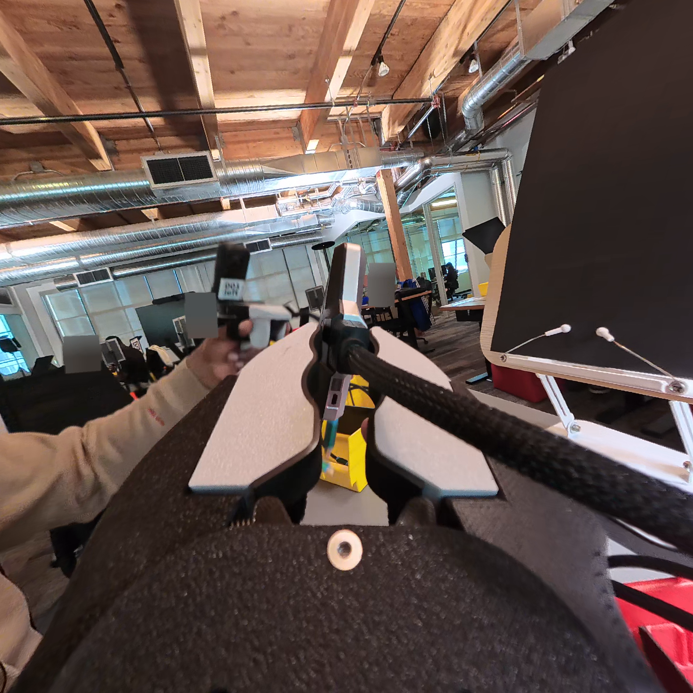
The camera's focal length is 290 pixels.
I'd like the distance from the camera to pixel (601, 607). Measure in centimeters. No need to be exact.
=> ~5 cm
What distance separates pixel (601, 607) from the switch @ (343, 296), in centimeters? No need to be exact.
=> ~12 cm
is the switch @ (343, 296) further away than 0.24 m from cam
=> no
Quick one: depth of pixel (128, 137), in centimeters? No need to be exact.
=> ~345 cm
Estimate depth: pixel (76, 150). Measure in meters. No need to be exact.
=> ~3.32 m
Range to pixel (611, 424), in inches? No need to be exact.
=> ~62 in
